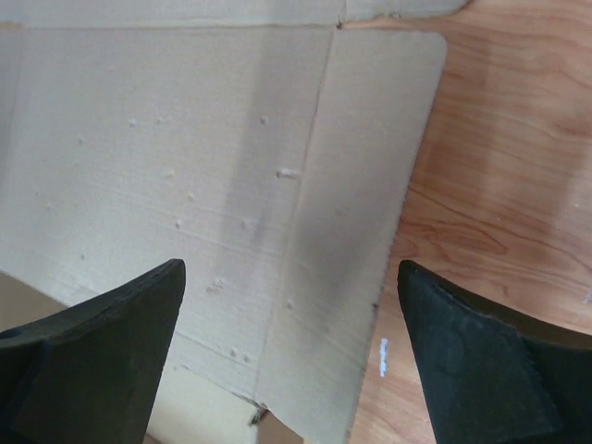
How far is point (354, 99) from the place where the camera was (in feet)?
0.515

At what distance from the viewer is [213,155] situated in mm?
187

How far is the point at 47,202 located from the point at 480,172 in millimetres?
269

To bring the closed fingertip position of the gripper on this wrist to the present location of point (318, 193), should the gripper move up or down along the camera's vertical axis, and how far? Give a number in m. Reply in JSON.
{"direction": "up", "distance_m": 0.031}

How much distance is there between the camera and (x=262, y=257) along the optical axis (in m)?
0.172

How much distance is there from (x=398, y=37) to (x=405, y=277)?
99mm

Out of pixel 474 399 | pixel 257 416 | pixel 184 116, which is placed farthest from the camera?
pixel 184 116

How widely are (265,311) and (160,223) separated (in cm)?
8.0

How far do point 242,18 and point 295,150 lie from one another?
0.255ft

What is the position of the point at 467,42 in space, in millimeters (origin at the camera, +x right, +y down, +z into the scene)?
(69, -70, 141)

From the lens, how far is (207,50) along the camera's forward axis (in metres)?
0.198

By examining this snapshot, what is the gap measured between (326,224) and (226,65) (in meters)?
0.106

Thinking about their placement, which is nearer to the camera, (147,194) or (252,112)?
(252,112)

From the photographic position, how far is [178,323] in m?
0.196

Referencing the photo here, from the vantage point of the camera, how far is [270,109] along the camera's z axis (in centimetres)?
17.7

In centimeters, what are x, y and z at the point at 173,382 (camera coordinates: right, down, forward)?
(-10.4, 14.1, 30.8)

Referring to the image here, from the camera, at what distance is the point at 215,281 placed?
7.26 inches

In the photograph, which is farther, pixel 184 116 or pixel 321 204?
pixel 184 116

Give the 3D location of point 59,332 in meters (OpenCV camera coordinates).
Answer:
(-0.050, 0.024, 0.076)

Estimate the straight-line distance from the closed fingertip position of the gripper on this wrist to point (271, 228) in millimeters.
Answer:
26

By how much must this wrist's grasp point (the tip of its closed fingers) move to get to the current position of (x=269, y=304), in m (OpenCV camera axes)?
(-0.005, 0.021, 0.021)

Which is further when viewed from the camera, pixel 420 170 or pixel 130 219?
pixel 130 219

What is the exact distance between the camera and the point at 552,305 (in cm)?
15.3

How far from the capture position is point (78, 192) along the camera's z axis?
9.23 inches

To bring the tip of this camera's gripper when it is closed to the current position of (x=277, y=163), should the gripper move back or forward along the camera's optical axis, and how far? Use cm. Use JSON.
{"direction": "forward", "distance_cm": 2.2}

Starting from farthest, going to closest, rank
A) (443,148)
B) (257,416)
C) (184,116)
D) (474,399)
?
1. (184,116)
2. (257,416)
3. (443,148)
4. (474,399)

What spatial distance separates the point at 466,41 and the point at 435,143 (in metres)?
0.041
